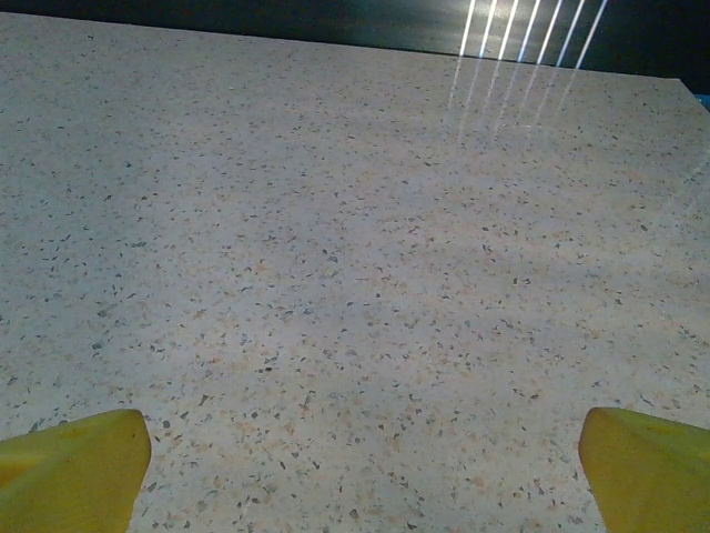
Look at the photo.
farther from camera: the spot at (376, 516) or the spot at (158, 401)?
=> The spot at (158, 401) is farther.
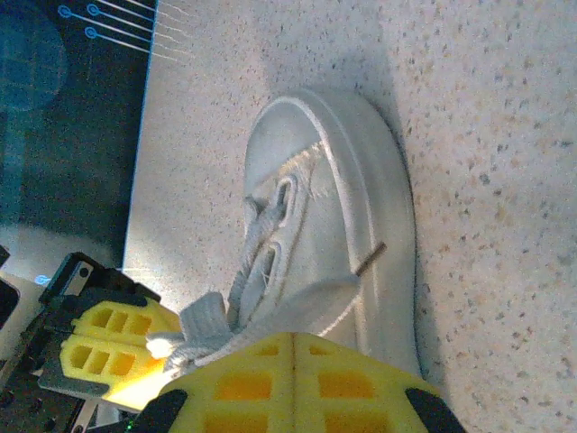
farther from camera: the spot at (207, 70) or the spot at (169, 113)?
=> The spot at (169, 113) is farther.
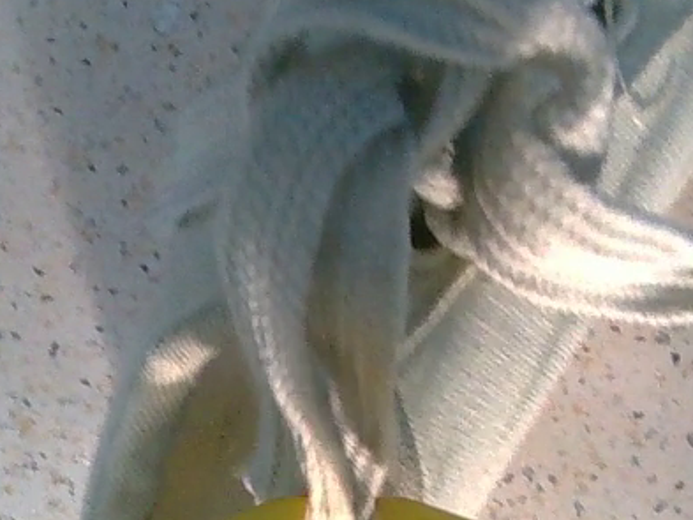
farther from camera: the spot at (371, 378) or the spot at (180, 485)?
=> The spot at (180, 485) is farther.
